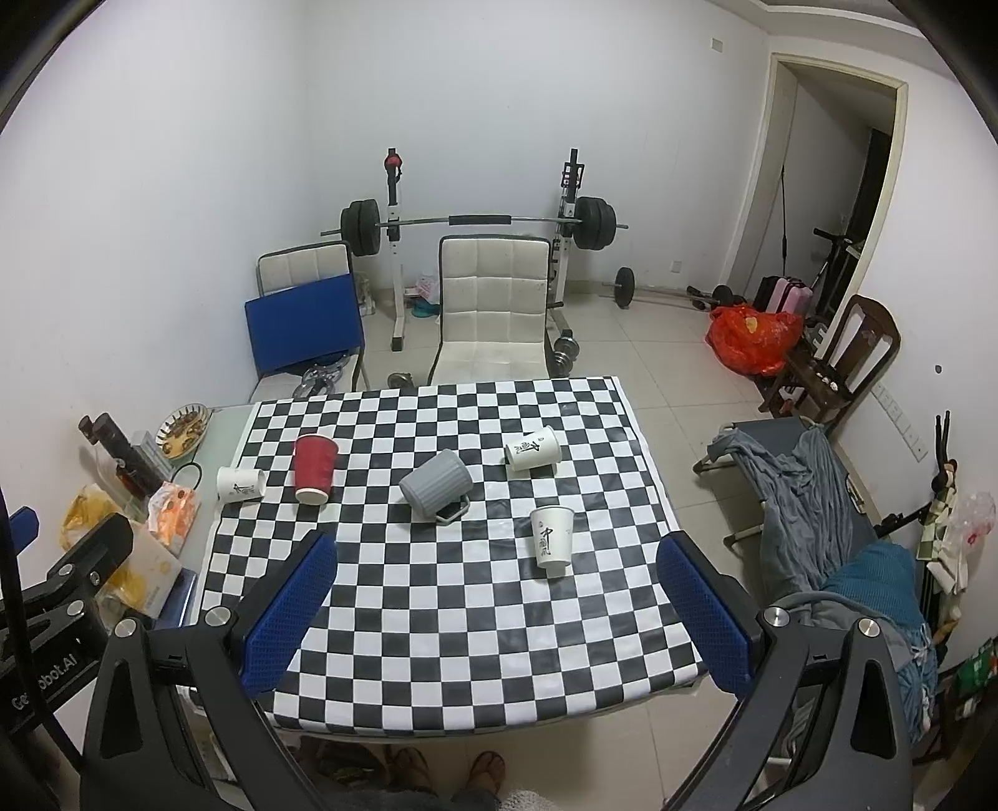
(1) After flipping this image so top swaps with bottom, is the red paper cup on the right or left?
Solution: Left.
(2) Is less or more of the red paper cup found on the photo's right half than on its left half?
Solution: Less.
